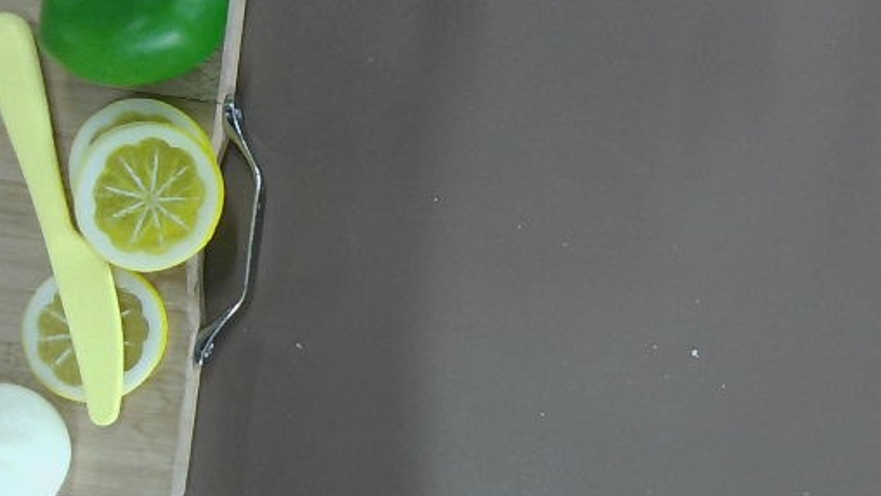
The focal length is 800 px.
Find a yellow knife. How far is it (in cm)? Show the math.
Location: (85, 285)
Endpoints: (1, 14), (119, 406)
Size in the image = sqrt((119 - 1)^2 + (406 - 14)^2) = 409 px
Actual size ≈ 16.7 cm
Distance = focal length * actual size / size in the image = 800 * 16.7 / 409 = 32.7 cm
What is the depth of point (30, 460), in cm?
31.4
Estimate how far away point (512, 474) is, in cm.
36.1
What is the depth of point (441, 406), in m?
0.36
